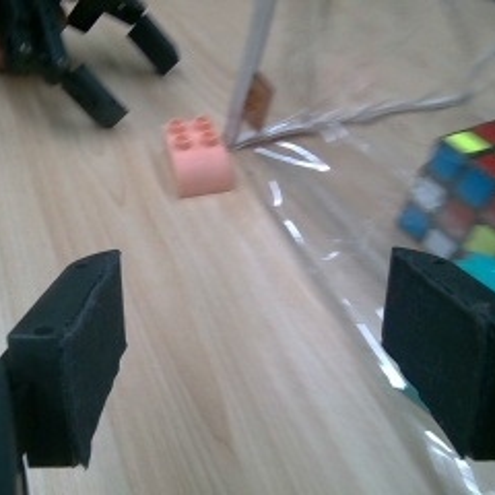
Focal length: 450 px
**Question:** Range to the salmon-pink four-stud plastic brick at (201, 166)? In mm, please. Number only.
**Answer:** 254

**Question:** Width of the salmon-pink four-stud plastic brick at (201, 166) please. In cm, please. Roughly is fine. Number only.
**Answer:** 3

